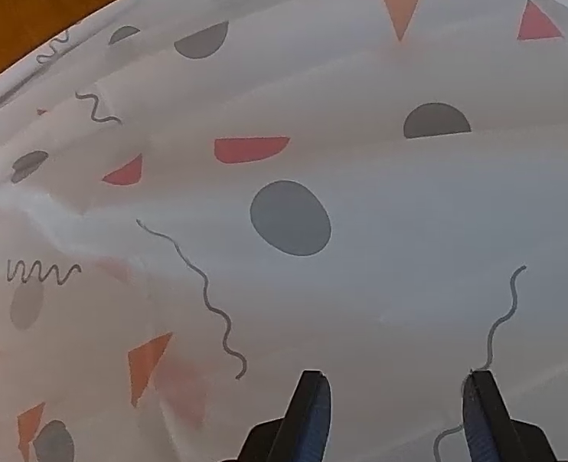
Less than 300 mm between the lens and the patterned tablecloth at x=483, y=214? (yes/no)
Yes.
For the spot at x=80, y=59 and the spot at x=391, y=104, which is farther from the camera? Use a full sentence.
Measured from the camera, the farther of the spot at x=80, y=59 and the spot at x=391, y=104 is the spot at x=80, y=59.
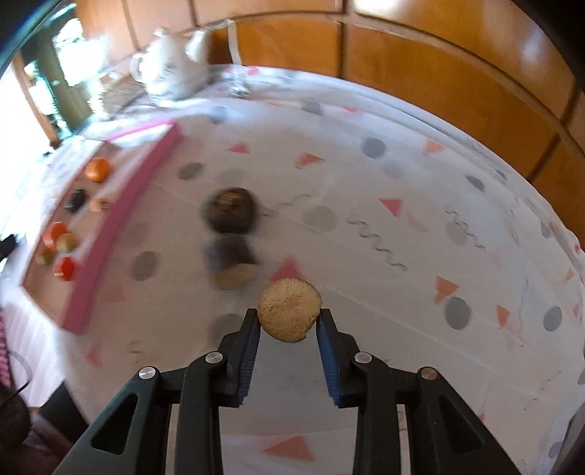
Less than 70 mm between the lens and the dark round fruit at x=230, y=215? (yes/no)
No.
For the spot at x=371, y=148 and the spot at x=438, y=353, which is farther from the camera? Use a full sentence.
Measured from the camera, the farther of the spot at x=371, y=148 and the spot at x=438, y=353 is the spot at x=371, y=148.
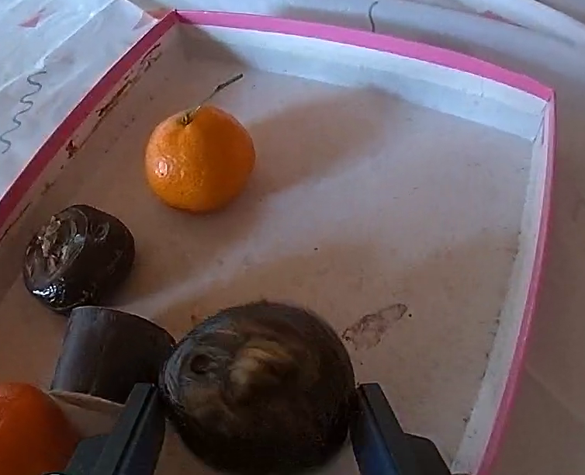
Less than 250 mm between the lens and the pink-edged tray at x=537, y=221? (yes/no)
Yes.
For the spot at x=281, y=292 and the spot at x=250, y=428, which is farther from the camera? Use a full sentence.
Measured from the camera, the farther of the spot at x=281, y=292 and the spot at x=250, y=428 is the spot at x=281, y=292.
